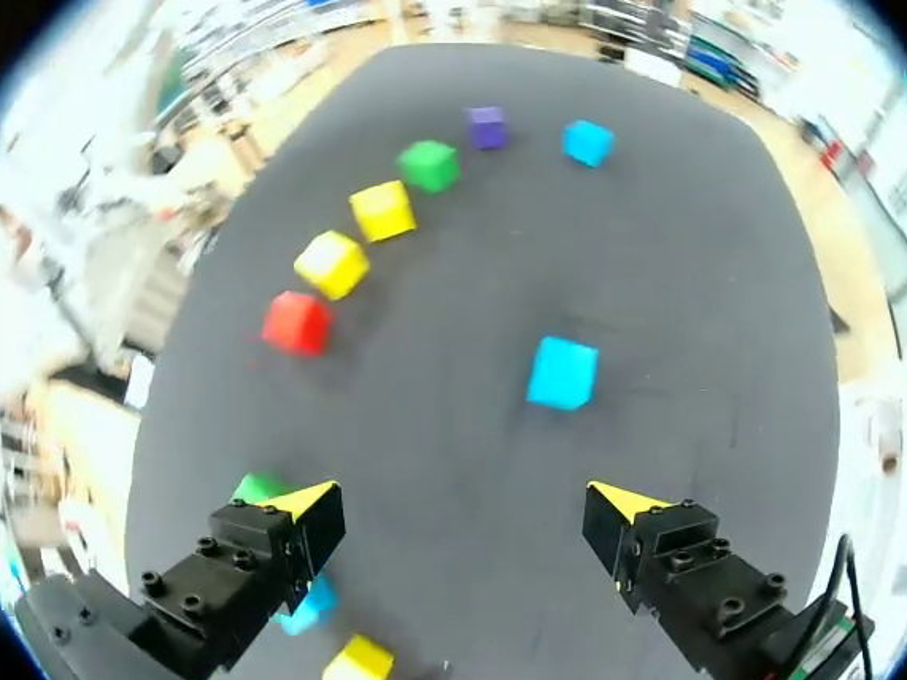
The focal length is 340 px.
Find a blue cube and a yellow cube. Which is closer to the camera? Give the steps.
Blue cube: at (563, 382), depth ≈ 17.3 cm
Yellow cube: at (382, 207), depth ≈ 20.9 cm
Depths: 17.3 < 20.9
Answer: blue cube
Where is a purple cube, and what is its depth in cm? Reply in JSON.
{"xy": [488, 127], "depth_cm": 24.2}
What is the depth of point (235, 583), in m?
0.04
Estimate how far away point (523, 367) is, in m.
0.21
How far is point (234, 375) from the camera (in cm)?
21.0
